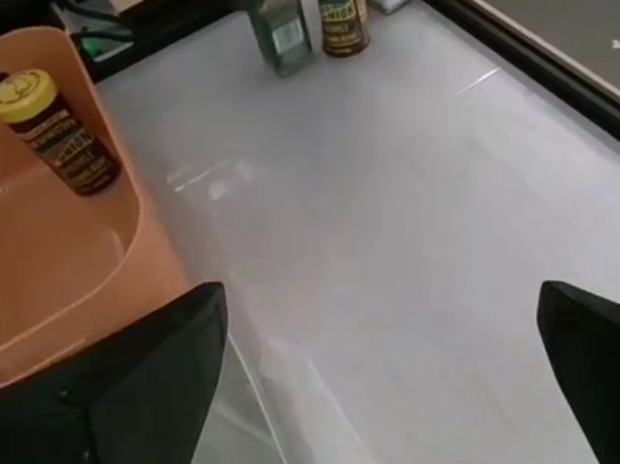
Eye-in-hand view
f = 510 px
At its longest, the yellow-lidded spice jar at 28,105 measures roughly 5 inches.
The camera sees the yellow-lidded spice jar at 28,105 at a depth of 15 inches.
